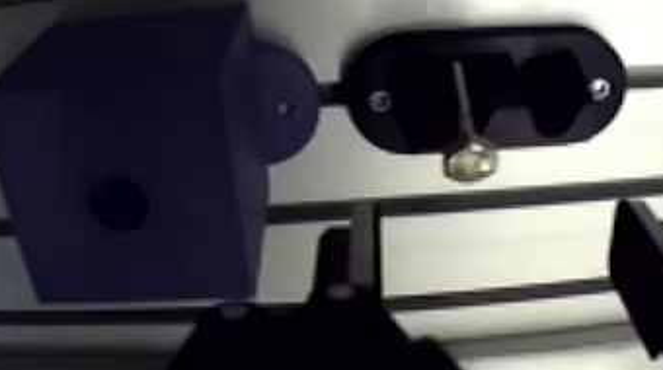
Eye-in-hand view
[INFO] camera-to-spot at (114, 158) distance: 8 inches
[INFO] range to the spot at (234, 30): 9 inches
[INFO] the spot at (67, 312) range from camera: 13 inches
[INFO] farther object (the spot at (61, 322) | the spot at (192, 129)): The spot at (61, 322)
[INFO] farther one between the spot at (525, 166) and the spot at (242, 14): The spot at (525, 166)
